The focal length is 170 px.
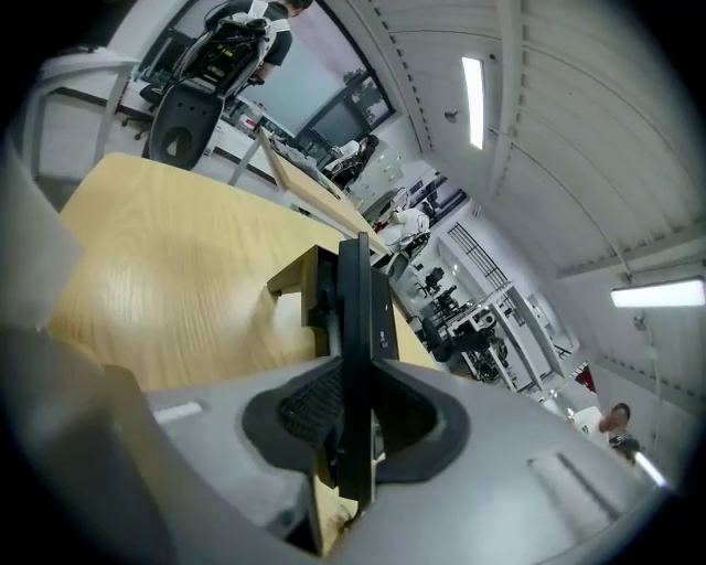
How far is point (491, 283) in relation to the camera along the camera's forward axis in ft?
16.72

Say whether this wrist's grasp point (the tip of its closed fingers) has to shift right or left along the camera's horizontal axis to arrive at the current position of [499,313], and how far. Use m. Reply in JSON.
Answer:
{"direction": "right", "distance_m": 1.713}

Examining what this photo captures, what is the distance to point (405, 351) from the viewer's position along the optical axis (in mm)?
284

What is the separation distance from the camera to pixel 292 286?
12.8 cm

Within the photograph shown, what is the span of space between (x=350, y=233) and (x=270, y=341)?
68.9 cm

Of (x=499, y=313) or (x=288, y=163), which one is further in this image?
(x=499, y=313)

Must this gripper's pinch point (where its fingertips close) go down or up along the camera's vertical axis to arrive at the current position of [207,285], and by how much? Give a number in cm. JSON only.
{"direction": "up", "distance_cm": 4.7}

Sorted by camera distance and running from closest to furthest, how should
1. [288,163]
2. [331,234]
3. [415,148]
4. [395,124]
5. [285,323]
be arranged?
[285,323]
[331,234]
[288,163]
[395,124]
[415,148]

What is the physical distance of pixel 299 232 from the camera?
0.919 ft

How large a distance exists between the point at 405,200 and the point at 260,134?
3186 mm

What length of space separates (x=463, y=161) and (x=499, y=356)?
286.6 centimetres

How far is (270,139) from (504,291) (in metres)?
2.45

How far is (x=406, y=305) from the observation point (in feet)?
7.97

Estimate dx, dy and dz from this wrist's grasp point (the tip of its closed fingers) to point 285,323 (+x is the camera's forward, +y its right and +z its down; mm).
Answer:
(30, -56, -12)

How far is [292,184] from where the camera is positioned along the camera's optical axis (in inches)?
16.31

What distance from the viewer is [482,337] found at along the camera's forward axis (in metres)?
1.43

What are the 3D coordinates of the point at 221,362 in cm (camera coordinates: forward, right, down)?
(7.7, -8.1, 5.1)

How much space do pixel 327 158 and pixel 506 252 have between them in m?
6.47

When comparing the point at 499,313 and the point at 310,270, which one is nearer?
the point at 310,270

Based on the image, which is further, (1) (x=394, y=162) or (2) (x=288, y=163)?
(1) (x=394, y=162)

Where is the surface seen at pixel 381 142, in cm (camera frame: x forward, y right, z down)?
(197.1, 34.6, -190.3)

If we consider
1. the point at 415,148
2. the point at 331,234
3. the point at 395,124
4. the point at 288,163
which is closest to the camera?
the point at 331,234

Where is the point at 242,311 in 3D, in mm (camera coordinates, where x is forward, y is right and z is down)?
(112, -88, 26)

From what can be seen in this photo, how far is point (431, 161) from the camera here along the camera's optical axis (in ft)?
8.47

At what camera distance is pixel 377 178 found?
91.97 inches

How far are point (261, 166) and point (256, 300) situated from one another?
2.43m

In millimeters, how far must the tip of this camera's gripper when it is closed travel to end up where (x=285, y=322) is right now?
65
